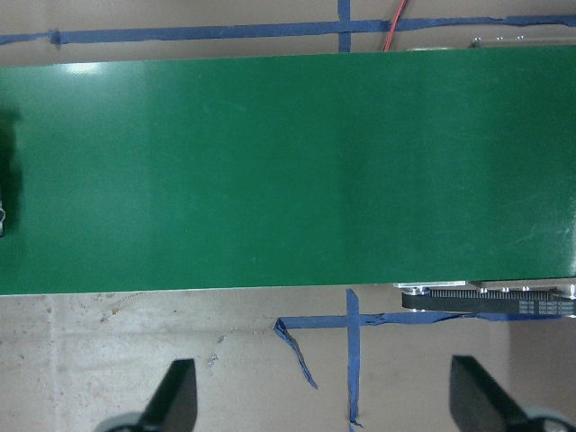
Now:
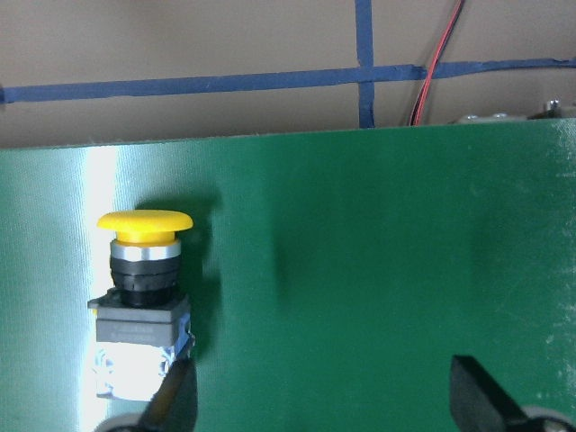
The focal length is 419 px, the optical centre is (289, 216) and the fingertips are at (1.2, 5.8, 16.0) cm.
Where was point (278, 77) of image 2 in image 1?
[276, 28]
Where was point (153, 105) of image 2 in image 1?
[178, 47]
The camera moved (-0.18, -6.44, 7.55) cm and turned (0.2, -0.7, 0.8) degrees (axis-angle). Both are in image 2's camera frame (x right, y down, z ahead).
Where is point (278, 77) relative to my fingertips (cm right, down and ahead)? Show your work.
In image 1: (276, 28)
Lens distortion: small
With the camera's turn undone = (276, 28) rotated by (-0.2, 0.7, -0.8) degrees = (279, 30)
Disparity in y = 30 − 77 = -47 px
Pixels from centre = 30 − 216 = -186 px
Depth = (focal length × move down − pixels from centre × move ahead) ÷ disparity = (419 × (-6.44) − (-186) × 7.55) ÷ (-47) = (-2698.36 − (-1404.3)) ÷ (-47) = -1294.06 ÷ (-47) = 27.5 cm
Right of the camera = (x − centre x) × depth ÷ focal length = (278 − 289) × 27.5 ÷ 419 = -0.7 cm
Down from the camera = (y − centre y) × depth ÷ focal length = (77 − 216) × 27.5 ÷ 419 = -9.1 cm
Offset = (right, down, depth) − fingertips = (-0.7, -9.1, 27.5) − (1.2, 5.8, 16.0) = (-1.9, -14.9, 11.5) cm
Would closing now pinch that exact spot? no
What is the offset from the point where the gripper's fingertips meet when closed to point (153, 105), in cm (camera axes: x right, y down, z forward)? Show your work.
In image 1: (178, 47)
Lens distortion: small
With the camera's turn undone = (178, 47) rotated by (-0.2, 0.7, -0.8) degrees = (181, 51)
Disparity in y = 51 − 105 = -54 px
Pixels from centre = 51 − 216 = -165 px
Depth = (focal length × move down − pixels from centre × move ahead) ÷ disparity = (419 × (-6.44) − (-165) × 7.55) ÷ (-54) = (-2698.36 − (-1245.75)) ÷ (-54) = -1452.61 ÷ (-54) = 26.9 cm
Right of the camera = (x − centre x) × depth ÷ focal length = (153 − 289) × 26.9 ÷ 419 = -8.7 cm
Down from the camera = (y − centre y) × depth ÷ focal length = (105 − 216) × 26.9 ÷ 419 = -7.1 cm
Offset = (right, down, depth) − fingertips = (-8.7, -7.1, 26.9) − (1.2, 5.8, 16.0) = (-9.9, -12.9, 10.9) cm
Would closing now pinch that exact spot? no
